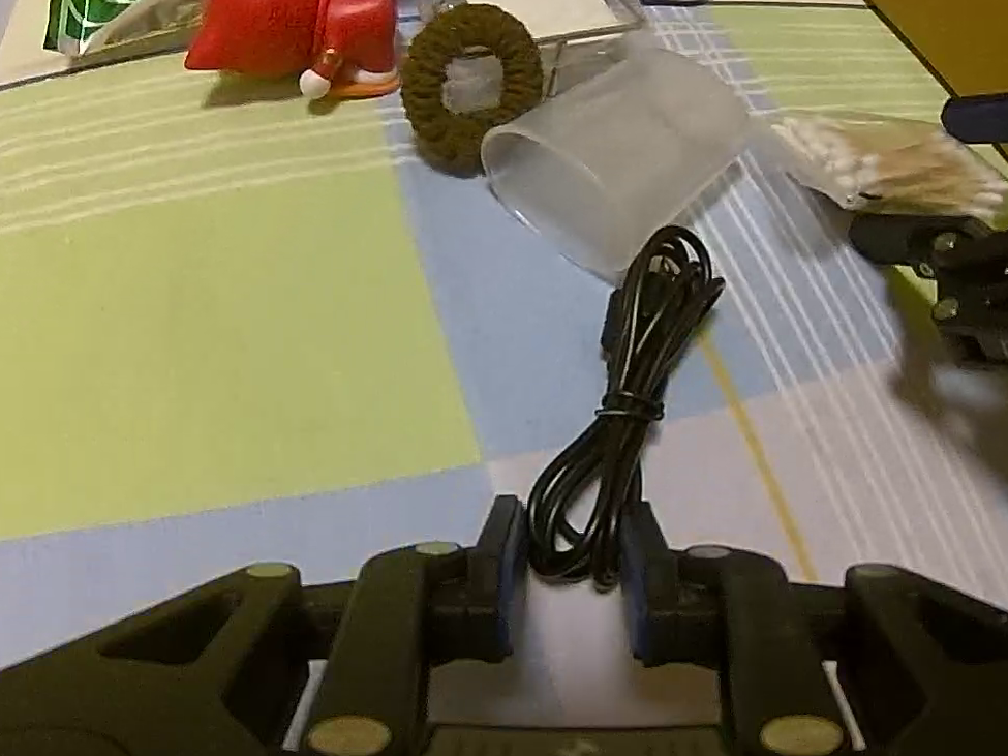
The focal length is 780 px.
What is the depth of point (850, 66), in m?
0.308
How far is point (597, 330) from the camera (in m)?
0.212
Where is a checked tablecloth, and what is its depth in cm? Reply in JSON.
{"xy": [132, 315], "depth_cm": 18.4}
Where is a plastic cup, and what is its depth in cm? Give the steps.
Pixel: (614, 171)
Endpoints: (564, 92), (682, 211)
Span in the image = sqrt((682 - 564)^2 + (211 - 92)^2) = 168 px
Actual span: about 4.8 cm
Depth = focal length * actual span / span in the image = 780 * 4.8 / 168 = 22.3 cm
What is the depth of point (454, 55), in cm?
20.9
